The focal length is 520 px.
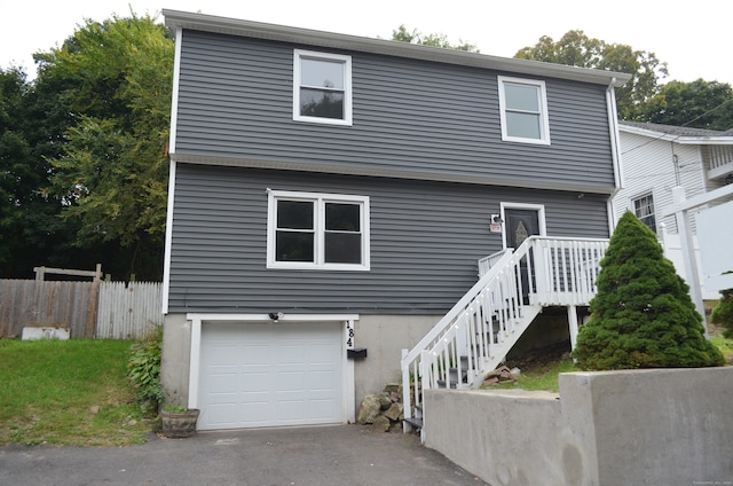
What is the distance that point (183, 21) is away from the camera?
9.55m

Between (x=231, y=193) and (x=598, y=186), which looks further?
(x=598, y=186)

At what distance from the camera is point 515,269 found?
9484 mm

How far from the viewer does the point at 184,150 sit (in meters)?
9.24

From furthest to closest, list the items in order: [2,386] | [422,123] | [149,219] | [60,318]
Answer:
[149,219] → [60,318] → [422,123] → [2,386]

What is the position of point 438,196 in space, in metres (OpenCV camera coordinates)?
(1.46, -0.94, 10.65)

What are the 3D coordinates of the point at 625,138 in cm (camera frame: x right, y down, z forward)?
(948, -383, 1914)

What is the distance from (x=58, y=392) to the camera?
8742 mm

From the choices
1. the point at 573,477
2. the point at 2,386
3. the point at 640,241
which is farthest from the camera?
the point at 2,386

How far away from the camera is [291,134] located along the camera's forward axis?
389 inches

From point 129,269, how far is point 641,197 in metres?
20.2

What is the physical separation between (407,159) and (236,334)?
4.64 meters

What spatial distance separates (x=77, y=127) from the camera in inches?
832

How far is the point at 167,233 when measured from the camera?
9102 mm

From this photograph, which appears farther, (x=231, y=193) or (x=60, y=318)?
(x=60, y=318)

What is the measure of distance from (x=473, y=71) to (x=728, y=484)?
9.16 metres

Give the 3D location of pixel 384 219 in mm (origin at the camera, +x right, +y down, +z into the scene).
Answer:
(347, -458, 10227)

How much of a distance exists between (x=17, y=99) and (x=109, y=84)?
14.9ft

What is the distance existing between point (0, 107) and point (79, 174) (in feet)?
19.8

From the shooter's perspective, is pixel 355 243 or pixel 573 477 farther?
pixel 355 243

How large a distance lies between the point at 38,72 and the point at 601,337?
1049 inches

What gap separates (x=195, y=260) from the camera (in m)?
9.10

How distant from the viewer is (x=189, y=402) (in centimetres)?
865
